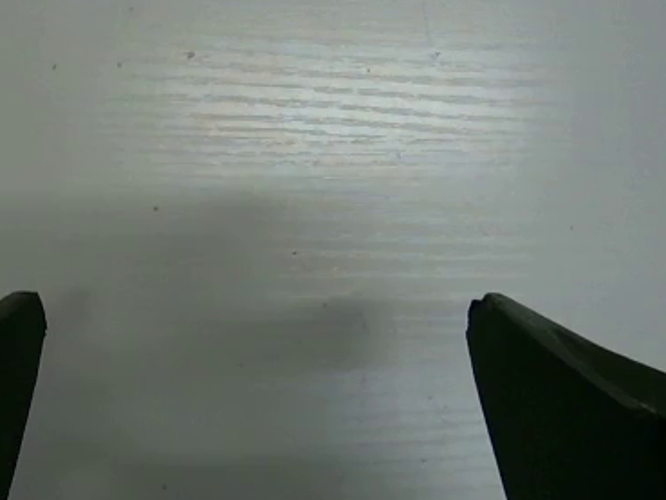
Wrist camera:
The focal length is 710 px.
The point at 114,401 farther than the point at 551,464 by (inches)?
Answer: 3.2in
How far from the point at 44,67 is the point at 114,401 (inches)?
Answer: 3.7in
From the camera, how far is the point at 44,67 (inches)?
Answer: 7.2in
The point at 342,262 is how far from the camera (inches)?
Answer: 7.9in
